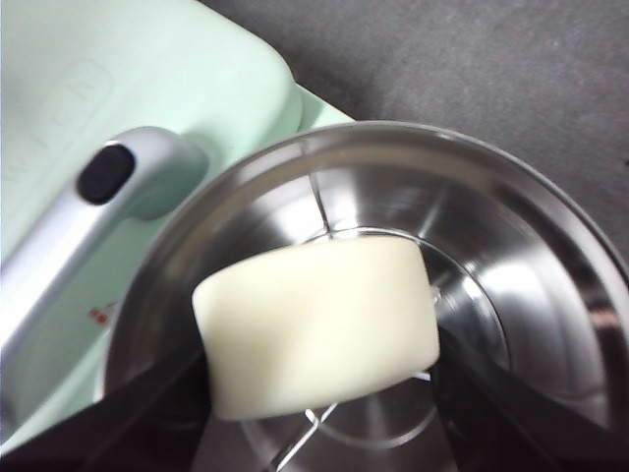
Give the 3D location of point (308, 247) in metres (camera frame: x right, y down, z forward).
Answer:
(-0.004, 0.003, 0.108)

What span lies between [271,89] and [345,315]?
5.12 inches

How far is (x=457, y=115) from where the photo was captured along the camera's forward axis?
0.917 ft

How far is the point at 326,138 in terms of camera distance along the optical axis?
0.14 m

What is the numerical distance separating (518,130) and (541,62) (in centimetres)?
4.8

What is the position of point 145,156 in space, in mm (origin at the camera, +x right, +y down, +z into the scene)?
(-63, -28, 159)

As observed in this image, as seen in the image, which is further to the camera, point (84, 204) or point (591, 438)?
point (84, 204)

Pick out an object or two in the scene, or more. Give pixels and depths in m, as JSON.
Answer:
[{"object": "smooth off-white bun", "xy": [319, 340], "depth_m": 0.106}]

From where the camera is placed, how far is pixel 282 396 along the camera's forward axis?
106 mm

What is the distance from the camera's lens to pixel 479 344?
0.16 meters

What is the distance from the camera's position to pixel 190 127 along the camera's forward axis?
19.7 centimetres

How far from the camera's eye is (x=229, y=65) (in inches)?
7.95

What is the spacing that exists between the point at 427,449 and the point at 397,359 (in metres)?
0.08

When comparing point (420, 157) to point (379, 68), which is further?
point (379, 68)

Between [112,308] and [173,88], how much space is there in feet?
0.33

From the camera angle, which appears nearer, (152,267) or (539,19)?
(152,267)

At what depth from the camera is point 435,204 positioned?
0.15 meters

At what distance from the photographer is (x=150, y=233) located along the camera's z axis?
0.610ft
